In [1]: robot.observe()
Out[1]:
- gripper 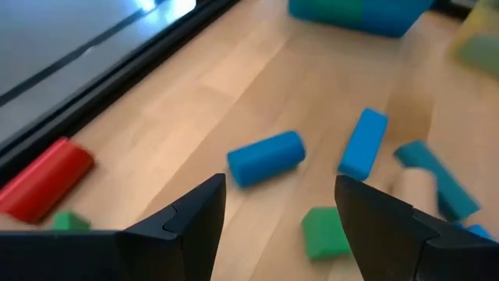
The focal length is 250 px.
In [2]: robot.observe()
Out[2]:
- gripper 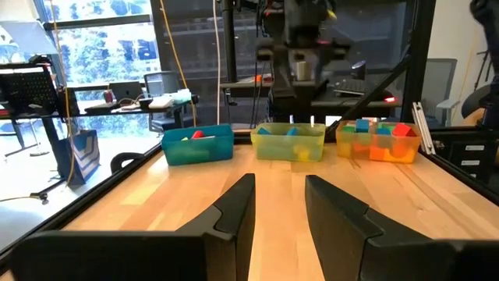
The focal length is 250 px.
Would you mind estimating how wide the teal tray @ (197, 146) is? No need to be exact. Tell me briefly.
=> Somewhere near 0.18 m.
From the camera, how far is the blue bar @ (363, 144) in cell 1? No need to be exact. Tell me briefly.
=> It's roughly 0.22 m from the lens.
